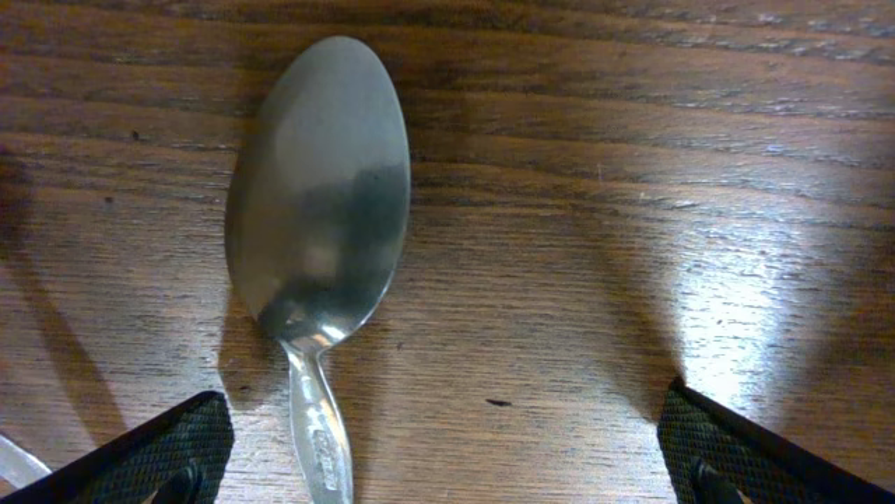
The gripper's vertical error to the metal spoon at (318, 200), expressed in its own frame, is 5 cm up.
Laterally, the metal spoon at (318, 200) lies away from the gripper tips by 2 cm to the left.
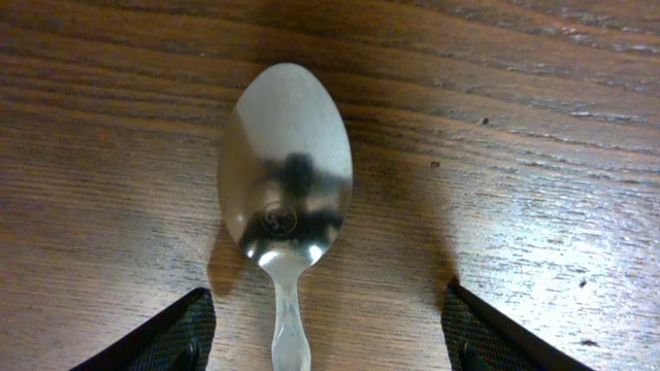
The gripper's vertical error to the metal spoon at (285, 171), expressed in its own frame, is 5 cm up.
